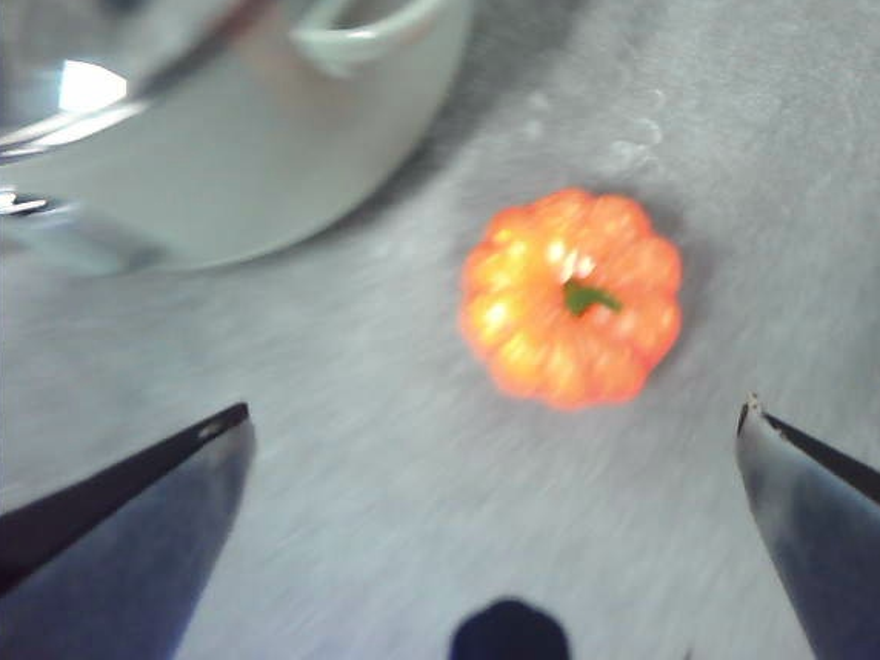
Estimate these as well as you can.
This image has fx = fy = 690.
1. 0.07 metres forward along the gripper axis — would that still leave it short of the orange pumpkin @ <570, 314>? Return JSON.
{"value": true}
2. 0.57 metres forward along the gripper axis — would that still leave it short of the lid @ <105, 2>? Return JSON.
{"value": false}
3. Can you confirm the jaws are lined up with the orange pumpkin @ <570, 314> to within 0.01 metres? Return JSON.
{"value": false}
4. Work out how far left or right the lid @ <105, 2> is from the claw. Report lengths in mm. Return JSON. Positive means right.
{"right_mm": -189}
